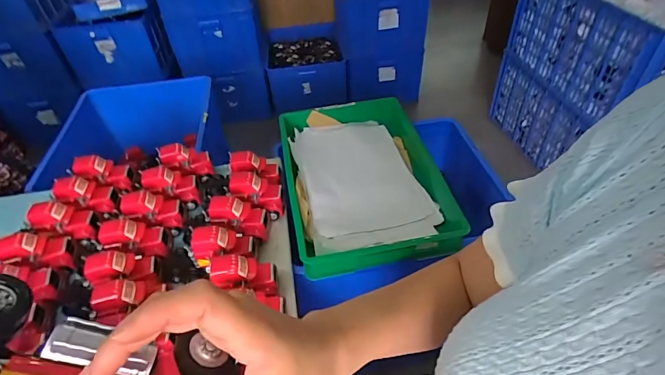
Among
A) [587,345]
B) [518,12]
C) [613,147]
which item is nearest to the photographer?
[587,345]

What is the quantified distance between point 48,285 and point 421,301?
0.810 meters

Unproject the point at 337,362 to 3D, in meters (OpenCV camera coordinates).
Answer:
(0.003, 0.111, 0.246)

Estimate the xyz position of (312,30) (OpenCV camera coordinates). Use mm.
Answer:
(-141, -1110, 2751)

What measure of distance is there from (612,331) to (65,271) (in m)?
0.975

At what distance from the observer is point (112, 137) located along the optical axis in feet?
5.406

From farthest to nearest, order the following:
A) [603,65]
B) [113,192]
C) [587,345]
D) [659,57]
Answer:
[603,65] → [659,57] → [113,192] → [587,345]

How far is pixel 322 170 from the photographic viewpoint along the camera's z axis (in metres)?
1.051

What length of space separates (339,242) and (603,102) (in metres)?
1.417

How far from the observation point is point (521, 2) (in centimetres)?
198.4

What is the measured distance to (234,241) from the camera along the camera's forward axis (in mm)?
811

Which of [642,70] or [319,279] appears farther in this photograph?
[642,70]

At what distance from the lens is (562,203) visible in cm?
23.6

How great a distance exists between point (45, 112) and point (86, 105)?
3.748ft

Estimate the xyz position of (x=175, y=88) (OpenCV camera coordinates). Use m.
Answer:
(-0.631, -0.399, 1.559)

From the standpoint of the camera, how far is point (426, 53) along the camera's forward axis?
2.709 m

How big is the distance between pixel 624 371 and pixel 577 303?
0.036m

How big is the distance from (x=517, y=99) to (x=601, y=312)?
7.465ft

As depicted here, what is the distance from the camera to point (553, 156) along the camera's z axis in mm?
1980

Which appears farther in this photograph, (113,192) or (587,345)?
(113,192)

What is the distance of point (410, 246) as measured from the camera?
80.8cm

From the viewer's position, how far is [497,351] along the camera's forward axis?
226 millimetres

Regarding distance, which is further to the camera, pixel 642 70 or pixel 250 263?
pixel 642 70
